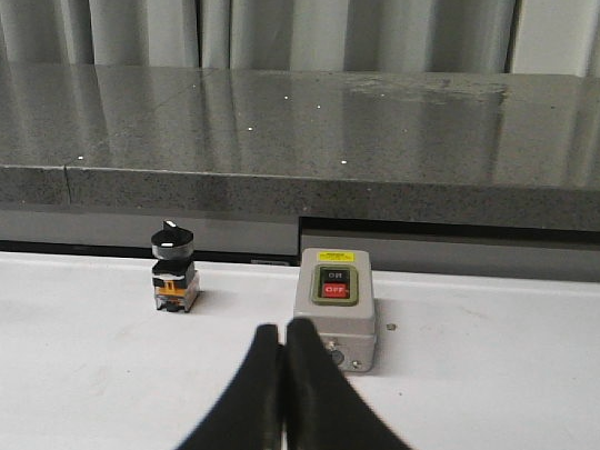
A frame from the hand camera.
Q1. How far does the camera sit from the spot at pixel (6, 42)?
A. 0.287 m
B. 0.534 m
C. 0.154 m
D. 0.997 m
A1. D

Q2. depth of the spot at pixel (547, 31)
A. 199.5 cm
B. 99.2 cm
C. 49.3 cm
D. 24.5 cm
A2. B

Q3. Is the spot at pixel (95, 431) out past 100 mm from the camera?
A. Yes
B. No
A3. A

